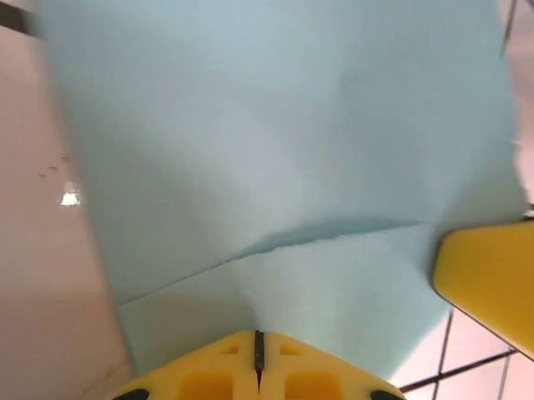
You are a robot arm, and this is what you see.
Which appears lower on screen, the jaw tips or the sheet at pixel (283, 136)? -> the jaw tips
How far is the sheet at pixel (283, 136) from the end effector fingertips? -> 0.059 metres
